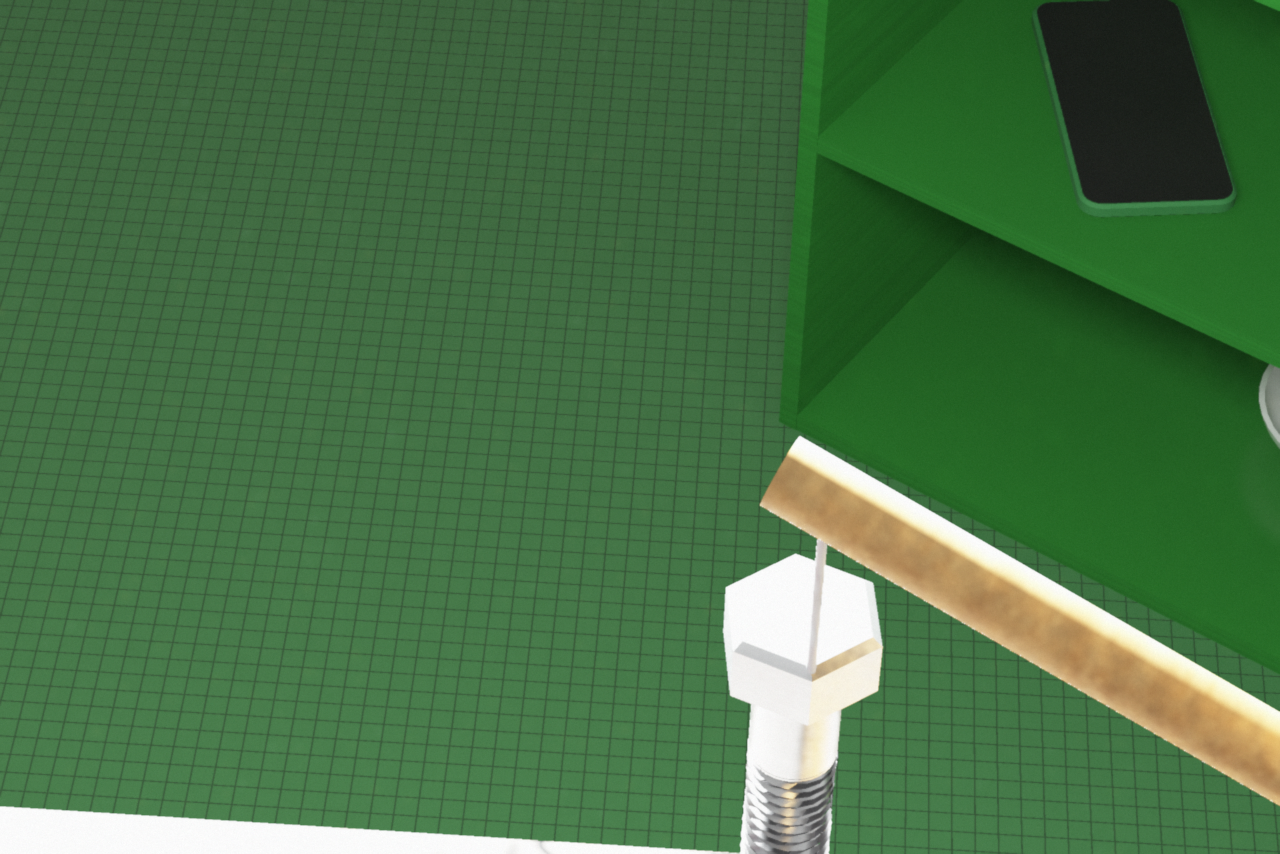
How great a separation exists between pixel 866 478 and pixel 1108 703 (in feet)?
0.17

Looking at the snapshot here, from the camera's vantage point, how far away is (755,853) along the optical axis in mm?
611

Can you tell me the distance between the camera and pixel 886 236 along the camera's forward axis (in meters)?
1.76

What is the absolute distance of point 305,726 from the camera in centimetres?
162.4

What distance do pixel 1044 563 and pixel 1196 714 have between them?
1194 mm

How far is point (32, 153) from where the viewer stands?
1.92 metres

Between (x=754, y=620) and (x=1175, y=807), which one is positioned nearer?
(x=754, y=620)

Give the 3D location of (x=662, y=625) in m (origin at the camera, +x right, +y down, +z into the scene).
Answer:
(0.011, 0.097, 1.674)

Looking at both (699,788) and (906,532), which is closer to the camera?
(906,532)

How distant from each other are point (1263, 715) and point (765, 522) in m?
1.20

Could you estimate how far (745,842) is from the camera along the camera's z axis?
2.010 ft

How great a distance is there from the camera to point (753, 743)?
1.938 feet

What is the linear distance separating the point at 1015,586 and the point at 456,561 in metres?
1.19

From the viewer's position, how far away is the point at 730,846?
1.58 meters

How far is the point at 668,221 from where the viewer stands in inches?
74.25

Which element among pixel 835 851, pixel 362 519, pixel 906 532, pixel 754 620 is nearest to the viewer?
pixel 906 532

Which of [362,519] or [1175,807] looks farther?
[362,519]

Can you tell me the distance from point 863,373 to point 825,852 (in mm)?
1182

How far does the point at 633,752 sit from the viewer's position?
1.62 meters

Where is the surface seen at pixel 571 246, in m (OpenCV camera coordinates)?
(-0.038, -0.099, 1.870)

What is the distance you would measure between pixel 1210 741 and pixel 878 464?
1.23m

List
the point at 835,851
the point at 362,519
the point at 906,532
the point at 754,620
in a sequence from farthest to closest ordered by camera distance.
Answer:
the point at 362,519
the point at 835,851
the point at 754,620
the point at 906,532

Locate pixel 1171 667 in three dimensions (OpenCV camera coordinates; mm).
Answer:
(81, 37, 523)
